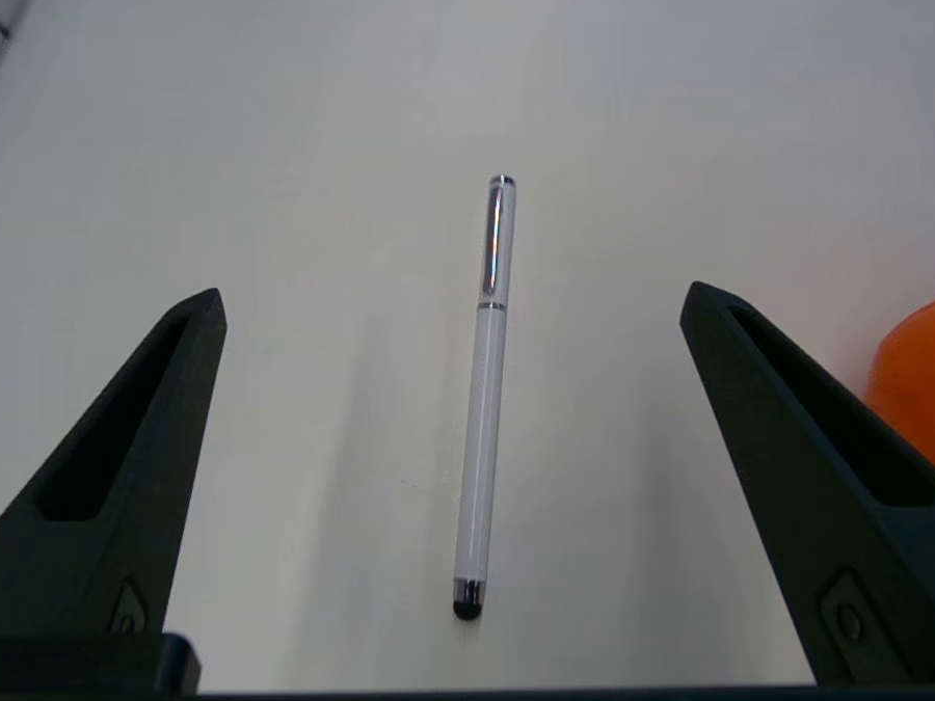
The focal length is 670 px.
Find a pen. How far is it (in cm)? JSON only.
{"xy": [496, 268], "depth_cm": 22.9}
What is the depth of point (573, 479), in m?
0.203
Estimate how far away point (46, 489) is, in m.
0.077
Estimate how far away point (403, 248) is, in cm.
23.6
